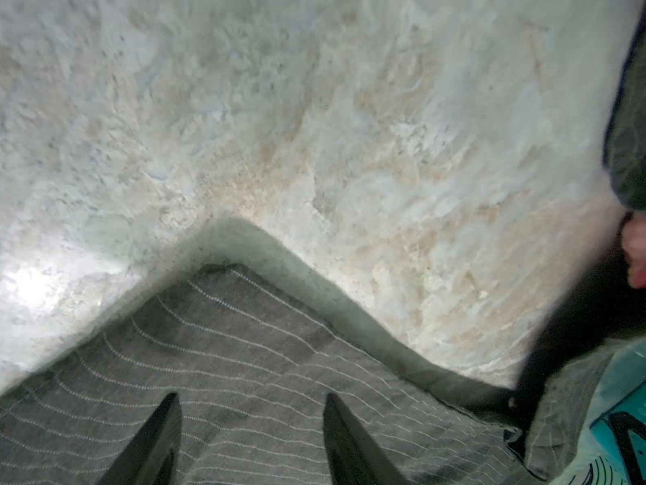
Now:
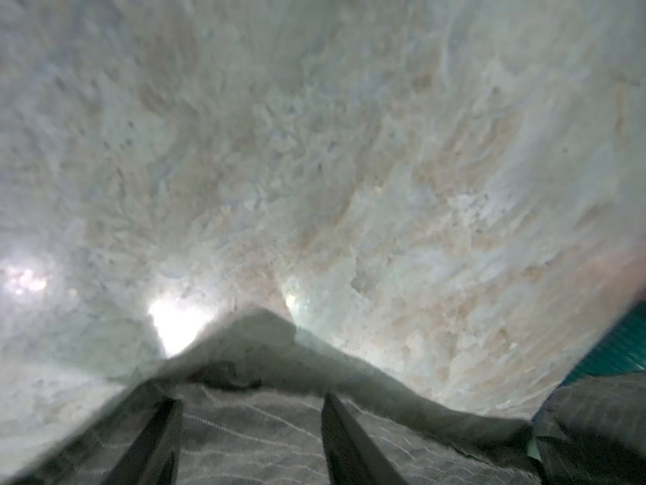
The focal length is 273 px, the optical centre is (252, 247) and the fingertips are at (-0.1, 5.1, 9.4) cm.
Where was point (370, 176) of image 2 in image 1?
[317, 98]
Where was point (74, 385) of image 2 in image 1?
[78, 277]
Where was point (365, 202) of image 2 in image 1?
[315, 123]
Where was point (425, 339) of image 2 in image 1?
[391, 273]
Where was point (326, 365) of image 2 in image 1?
[299, 289]
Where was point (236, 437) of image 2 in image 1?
[219, 359]
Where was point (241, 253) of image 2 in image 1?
[213, 161]
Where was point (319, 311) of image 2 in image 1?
[286, 228]
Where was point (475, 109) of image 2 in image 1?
[400, 44]
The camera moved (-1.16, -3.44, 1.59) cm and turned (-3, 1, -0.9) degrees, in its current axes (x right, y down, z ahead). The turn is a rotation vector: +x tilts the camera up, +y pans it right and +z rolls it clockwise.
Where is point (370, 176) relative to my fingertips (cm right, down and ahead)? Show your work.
In image 1: (317, 98)
Lens distortion: small
Corrected for the turn = (317, 98) rotated by (3, -1, 0.9) degrees = (316, 81)
Shift in y = 81 - 176 = -95 px
Pixels from centre = 81 - 247 = -166 px
Depth = (focal length * move down - pixels from centre * move ahead) / shift = (273 * (-3.44) - (-166) * 1.59) / (-95) = (-939.12 - (-263.94)) / (-95) = -675.18 / (-95) = 7.1 cm
Right of the camera ≈ 3.1 cm
Down from the camera ≈ -1.7 cm
Offset = (right, down, depth) - fingertips = (3.1, -1.7, 7.1) - (-0.1, 5.1, 9.4) = (3.2, -6.8, -2.3) cm
Would closing now pinch that exact spot? no
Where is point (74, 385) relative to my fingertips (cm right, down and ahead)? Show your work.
In image 1: (78, 277)
Lens distortion: small
Corrected for the turn = (78, 277) rotated by (3, -1, 0.9) degrees = (72, 260)
Shift in y = 260 - 385 = -125 px
Pixels from centre = 260 - 247 = 13 px
Depth = (focal length * move down - pixels from centre * move ahead) / shift = (273 * (-3.44) - 13 * 1.59) / (-125) = (-939.12 - 20.67) / (-125) = -959.79 / (-125) = 7.7 cm
Right of the camera ≈ -5.0 cm
Down from the camera ≈ 3.6 cm
Offset = (right, down, depth) - fingertips = (-5.0, 3.6, 7.7) - (-0.1, 5.1, 9.4) = (-4.9, -1.5, -1.7) cm
Would closing now pinch that exact spot? no
